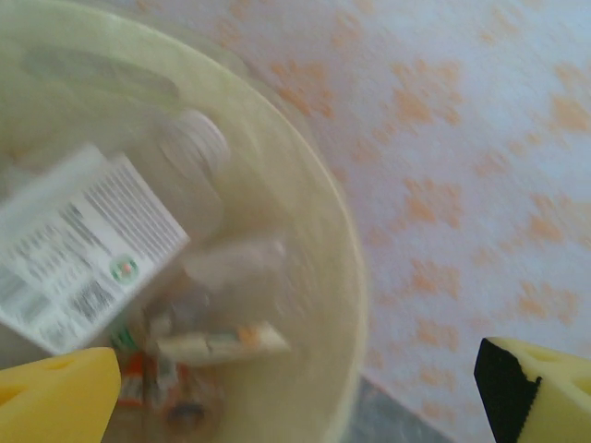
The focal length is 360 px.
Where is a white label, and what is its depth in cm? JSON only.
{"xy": [72, 268], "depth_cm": 16.8}
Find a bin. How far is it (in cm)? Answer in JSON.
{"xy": [80, 62], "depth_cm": 21.5}
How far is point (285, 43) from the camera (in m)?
0.266
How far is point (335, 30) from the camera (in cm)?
24.7
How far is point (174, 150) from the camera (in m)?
0.204
